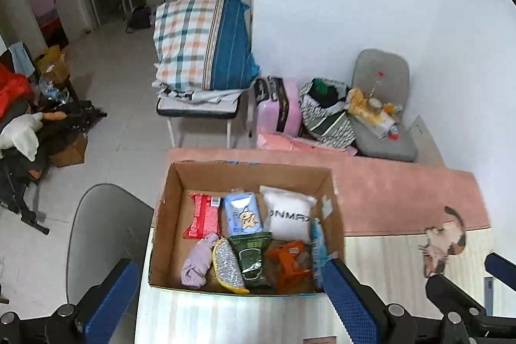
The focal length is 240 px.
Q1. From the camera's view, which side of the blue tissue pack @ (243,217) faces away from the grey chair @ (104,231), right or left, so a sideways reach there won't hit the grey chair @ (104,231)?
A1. Right.

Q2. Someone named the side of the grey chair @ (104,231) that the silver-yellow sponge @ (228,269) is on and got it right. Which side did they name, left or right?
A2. Right.

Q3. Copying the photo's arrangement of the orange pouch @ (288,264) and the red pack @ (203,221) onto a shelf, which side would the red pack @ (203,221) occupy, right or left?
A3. Left.

